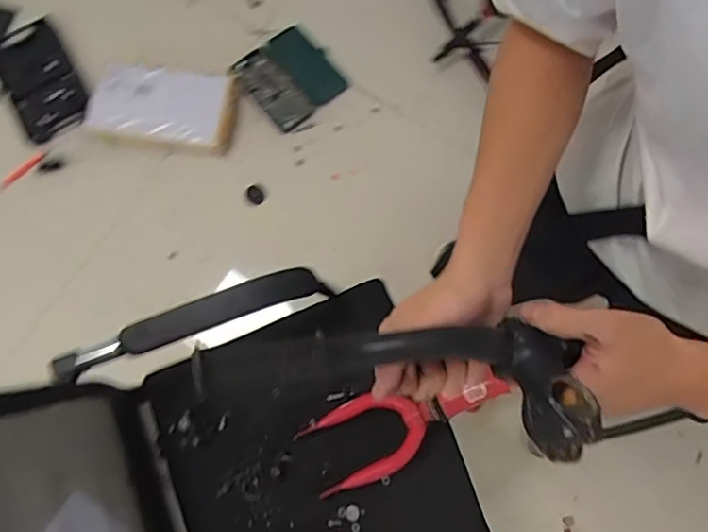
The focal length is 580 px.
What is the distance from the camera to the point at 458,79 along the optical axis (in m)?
1.584

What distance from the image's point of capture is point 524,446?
1.378m

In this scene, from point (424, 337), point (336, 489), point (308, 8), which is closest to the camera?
point (424, 337)

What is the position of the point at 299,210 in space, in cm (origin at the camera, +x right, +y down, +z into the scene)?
(-14.3, -14.8, 153.6)

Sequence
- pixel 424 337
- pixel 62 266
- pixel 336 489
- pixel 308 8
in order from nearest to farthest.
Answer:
pixel 424 337 < pixel 336 489 < pixel 62 266 < pixel 308 8

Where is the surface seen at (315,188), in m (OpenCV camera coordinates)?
(-0.102, -0.206, 1.544)

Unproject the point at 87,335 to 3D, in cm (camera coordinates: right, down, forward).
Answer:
(-65.4, 17.1, 142.6)

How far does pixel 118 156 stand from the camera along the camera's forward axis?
1.484 metres

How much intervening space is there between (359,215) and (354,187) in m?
0.077

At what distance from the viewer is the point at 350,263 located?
1566 millimetres

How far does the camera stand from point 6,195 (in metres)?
1.481

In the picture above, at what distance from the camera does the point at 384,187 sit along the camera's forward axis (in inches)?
62.56

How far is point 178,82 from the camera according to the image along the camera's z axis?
58.53 inches

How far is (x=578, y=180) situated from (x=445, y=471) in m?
0.558

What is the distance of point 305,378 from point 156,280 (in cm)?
67.0

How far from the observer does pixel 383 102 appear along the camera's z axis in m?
1.575

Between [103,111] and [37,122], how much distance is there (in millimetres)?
216

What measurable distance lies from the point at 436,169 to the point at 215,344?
2.811 feet

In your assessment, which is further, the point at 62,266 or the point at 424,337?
the point at 62,266

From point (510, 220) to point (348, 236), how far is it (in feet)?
3.747

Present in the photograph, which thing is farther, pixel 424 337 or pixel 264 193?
pixel 264 193

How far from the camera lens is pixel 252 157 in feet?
4.969
